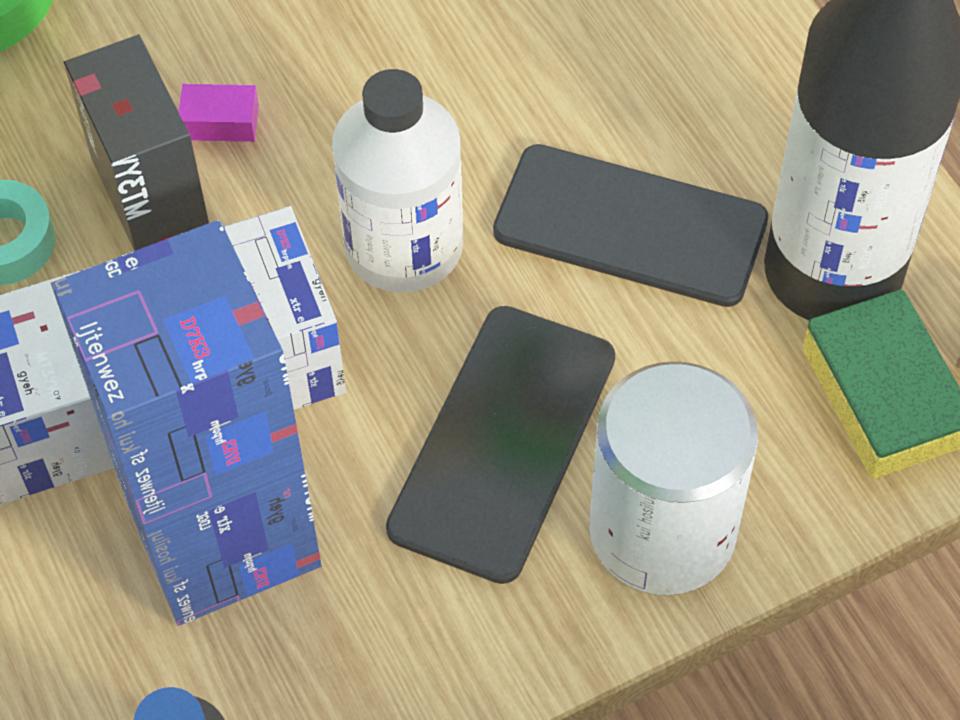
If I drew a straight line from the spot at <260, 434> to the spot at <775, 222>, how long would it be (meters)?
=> 0.324 meters
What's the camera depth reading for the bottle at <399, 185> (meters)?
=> 1.039 meters
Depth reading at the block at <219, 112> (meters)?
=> 1.161 meters
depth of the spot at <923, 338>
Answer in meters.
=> 1.067 meters
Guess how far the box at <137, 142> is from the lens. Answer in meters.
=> 1.063 meters
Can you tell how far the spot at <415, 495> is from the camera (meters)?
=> 1.047 meters
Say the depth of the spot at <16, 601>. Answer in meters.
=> 1.028 meters
